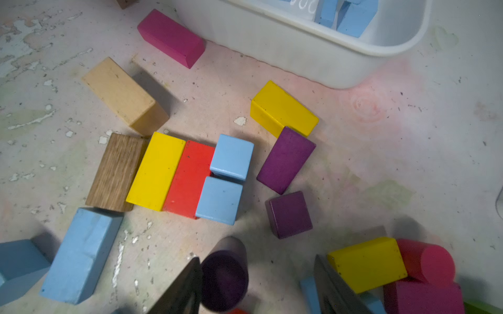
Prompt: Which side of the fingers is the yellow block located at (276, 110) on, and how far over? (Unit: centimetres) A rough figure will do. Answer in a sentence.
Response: The lateral move that lines the hand up with the yellow block located at (276, 110) is 2 centimetres to the right.

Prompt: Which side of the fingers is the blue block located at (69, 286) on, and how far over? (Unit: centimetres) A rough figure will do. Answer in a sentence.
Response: The lateral move that lines the hand up with the blue block located at (69, 286) is 14 centimetres to the left.

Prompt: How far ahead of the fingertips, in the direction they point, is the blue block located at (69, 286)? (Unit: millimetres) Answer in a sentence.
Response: Measured along the approach axis, the fingertips are short of the blue block located at (69, 286) by 14 millimetres.

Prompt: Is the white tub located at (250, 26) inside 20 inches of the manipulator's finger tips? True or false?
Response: True.

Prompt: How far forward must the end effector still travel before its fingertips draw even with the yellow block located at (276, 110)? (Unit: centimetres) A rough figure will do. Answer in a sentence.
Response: Only counting the approach direction, the yellow block located at (276, 110) is forward of the fingertip plane by 10 centimetres.

